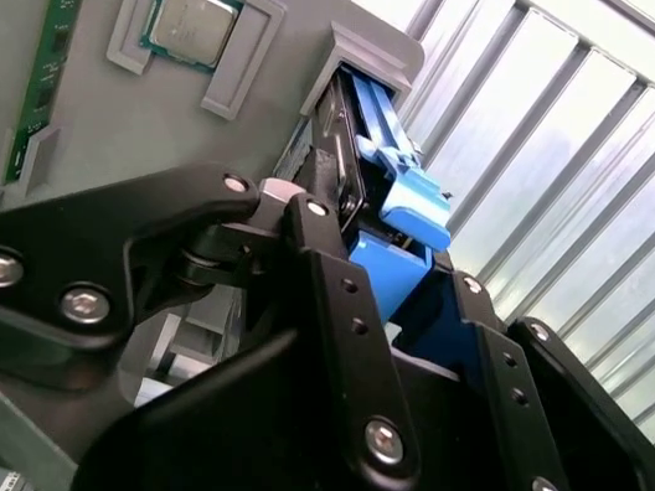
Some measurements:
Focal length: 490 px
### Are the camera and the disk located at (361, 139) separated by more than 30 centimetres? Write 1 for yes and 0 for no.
0

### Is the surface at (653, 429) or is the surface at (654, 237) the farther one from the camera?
The surface at (653, 429).

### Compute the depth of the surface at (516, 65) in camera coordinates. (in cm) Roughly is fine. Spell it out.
Twenty-five centimetres.

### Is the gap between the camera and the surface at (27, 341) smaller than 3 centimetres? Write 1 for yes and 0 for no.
0

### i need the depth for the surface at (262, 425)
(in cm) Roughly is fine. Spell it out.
Seven centimetres.

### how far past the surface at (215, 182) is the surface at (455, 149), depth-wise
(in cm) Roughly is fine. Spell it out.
Sixteen centimetres.

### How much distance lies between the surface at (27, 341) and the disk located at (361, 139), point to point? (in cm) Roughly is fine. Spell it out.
Ten centimetres.

